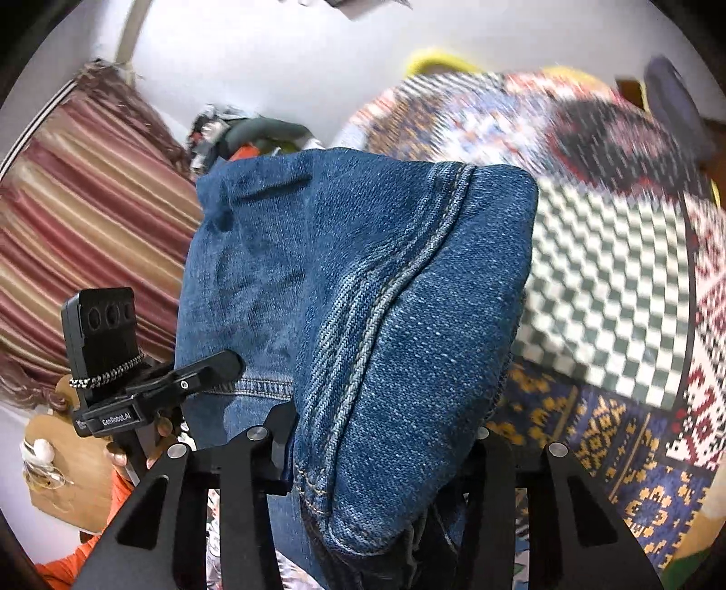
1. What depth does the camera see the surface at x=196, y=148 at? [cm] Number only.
132.1
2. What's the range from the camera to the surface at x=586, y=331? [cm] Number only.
17.6
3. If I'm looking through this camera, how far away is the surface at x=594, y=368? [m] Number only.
0.163
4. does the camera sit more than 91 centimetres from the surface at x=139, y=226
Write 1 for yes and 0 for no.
1
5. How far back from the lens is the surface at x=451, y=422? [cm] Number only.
5.0
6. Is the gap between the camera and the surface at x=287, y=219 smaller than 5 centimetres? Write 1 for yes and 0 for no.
0
